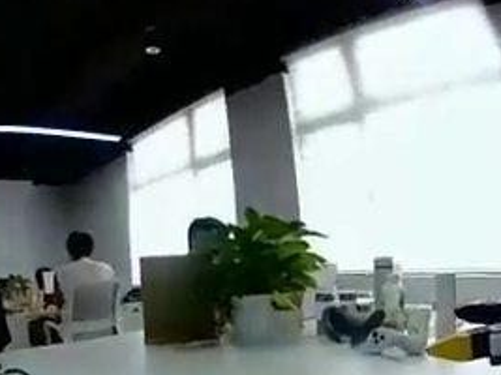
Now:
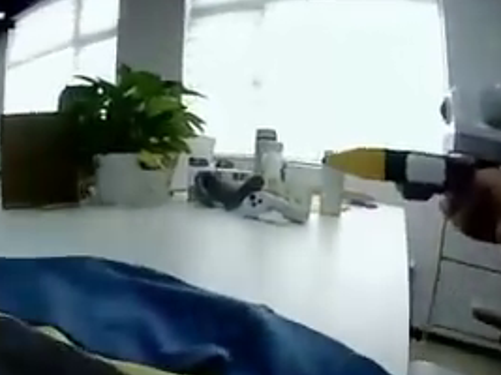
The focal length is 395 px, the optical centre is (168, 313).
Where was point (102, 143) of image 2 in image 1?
[237, 286]
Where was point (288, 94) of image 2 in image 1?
[397, 205]
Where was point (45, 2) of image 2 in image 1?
[158, 126]
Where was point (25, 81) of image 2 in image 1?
[148, 204]
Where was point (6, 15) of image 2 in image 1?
[123, 139]
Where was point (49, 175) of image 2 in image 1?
[190, 315]
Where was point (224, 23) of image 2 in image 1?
[328, 138]
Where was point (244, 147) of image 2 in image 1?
[363, 263]
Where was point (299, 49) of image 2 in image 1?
[401, 156]
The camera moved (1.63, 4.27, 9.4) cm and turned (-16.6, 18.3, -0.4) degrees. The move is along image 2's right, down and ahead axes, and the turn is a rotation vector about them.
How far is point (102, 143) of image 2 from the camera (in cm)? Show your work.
Same point in image 1: (237, 286)
Lens distortion: too large to triangulate
Depth: about 88.8 cm
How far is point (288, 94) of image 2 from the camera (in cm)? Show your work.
Same point in image 1: (397, 205)
Lens distortion: too large to triangulate
Depth: about 210.7 cm
